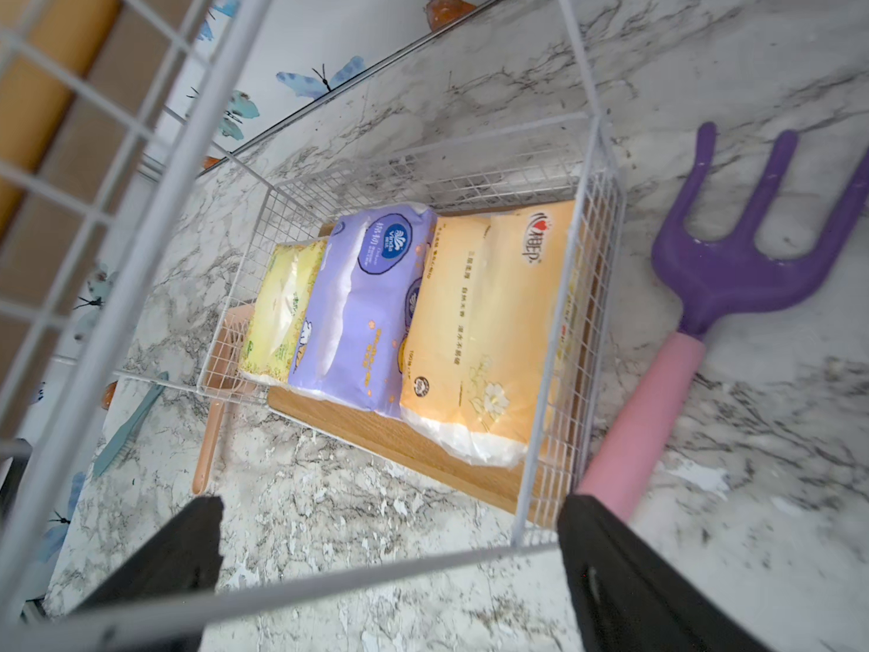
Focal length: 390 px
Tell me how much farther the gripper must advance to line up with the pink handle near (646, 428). 8.7 cm ahead.
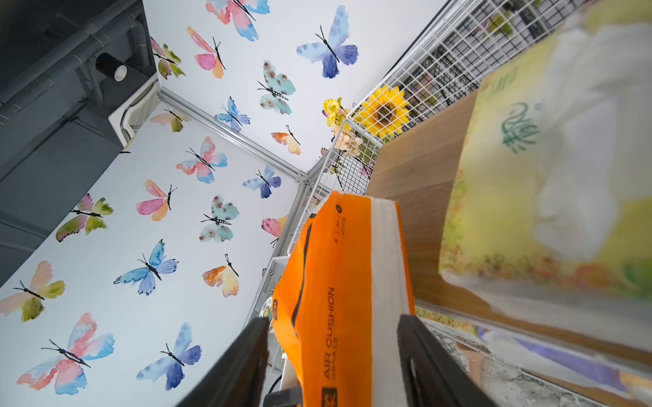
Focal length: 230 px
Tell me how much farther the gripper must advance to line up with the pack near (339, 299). 2.2 cm ahead.
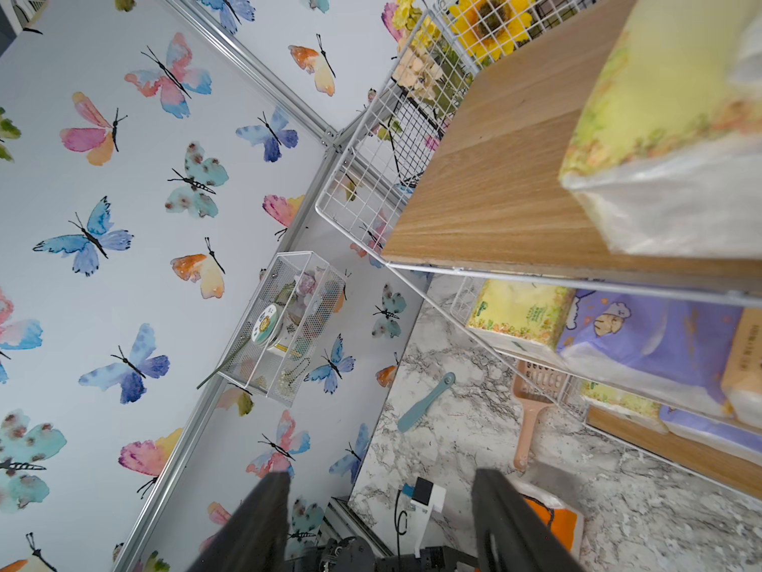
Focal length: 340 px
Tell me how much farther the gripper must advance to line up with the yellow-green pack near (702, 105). 3.4 cm ahead.
